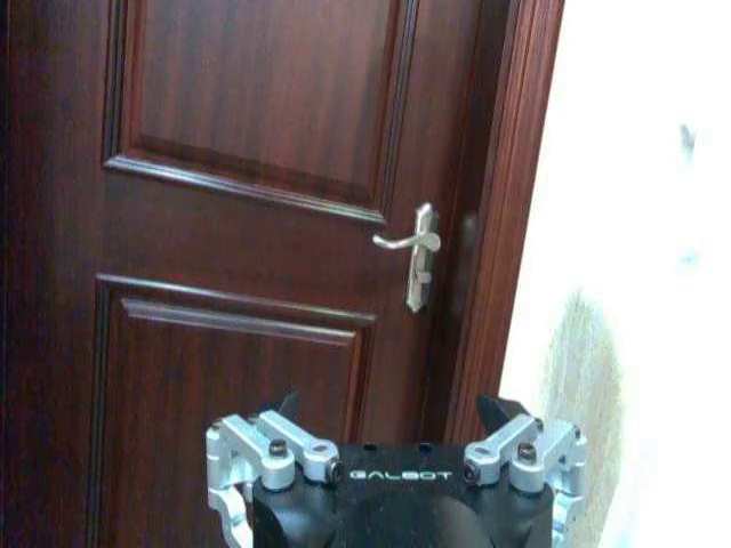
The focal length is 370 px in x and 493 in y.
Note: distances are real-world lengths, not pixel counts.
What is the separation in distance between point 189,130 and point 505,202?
49.0cm

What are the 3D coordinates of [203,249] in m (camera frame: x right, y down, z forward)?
(-0.268, -0.033, 0.589)

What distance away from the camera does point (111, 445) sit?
59.9cm

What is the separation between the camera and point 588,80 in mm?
595

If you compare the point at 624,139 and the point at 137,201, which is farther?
the point at 624,139

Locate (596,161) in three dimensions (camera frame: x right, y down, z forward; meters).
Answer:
(0.369, -0.143, 0.614)

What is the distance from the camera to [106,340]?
57.7 centimetres

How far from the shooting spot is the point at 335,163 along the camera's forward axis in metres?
0.62

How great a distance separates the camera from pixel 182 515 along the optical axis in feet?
2.09

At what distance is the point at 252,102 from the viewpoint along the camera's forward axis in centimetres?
58.1

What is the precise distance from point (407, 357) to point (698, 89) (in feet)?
1.98

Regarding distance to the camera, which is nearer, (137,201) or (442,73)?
(137,201)

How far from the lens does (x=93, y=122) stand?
1.761 feet

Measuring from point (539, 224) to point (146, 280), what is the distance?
0.63 meters

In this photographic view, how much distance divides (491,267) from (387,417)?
0.28 meters

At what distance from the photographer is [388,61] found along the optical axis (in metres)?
0.62

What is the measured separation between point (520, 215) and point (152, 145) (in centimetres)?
56.4

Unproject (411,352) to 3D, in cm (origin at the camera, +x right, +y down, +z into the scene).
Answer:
(7.2, 10.3, 68.7)

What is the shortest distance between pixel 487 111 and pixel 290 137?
1.039 feet

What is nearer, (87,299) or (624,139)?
(87,299)

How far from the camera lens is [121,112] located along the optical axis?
544 mm
